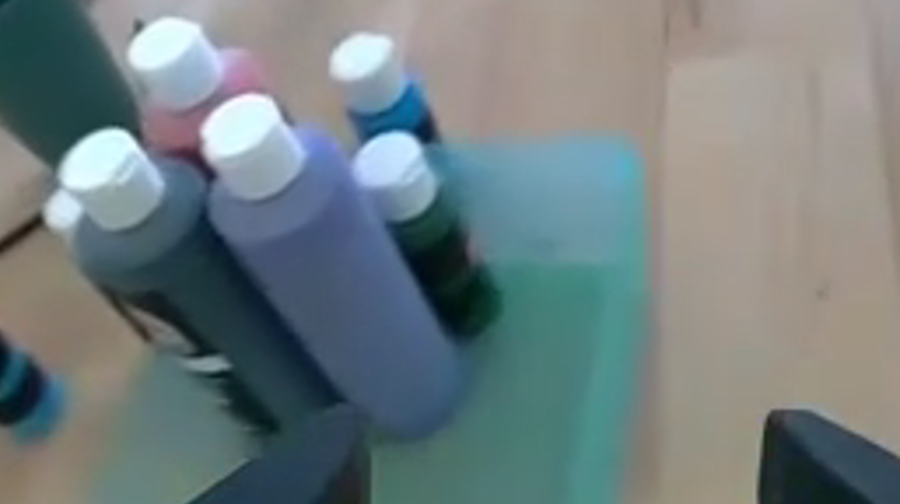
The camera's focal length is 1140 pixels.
If the photo were a map with north at the top, would the pink bottle at pixel (187, 71) be north of the purple bottle at pixel (295, 218)? yes
If the dark grey bottle at pixel (155, 260) were turned to face the purple bottle at pixel (295, 218), would it be facing to the left or right in the photo? right
If each object's y is its pixel distance from the top edge of the image, which is nearer zero, the pink bottle at pixel (187, 71) or the green bottle at pixel (397, 176)? the pink bottle
Compared with the left side of the image, does the right side show more or less of the purple bottle at pixel (295, 218)? less
If the green bottle at pixel (397, 176) stays put and the pink bottle at pixel (187, 71) is nudged sideways toward it, is the pink bottle at pixel (187, 71) nudged right or left? right
If the photo were flipped upside down, which of the green bottle at pixel (397, 176) or the dark grey bottle at pixel (155, 260) would end up nearer the top edge? the dark grey bottle
